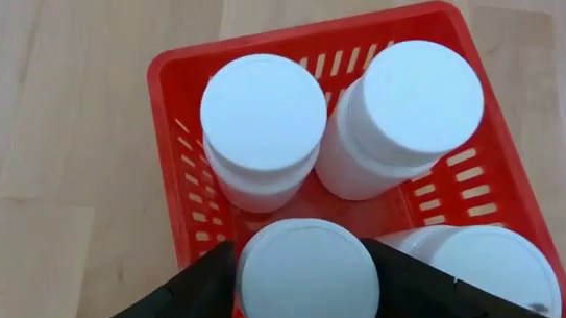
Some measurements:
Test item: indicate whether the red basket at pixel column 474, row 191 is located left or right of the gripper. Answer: Right.
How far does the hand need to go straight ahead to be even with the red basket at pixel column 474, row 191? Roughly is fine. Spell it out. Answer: Two centimetres.
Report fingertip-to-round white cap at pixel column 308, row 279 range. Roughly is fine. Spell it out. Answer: Three centimetres.
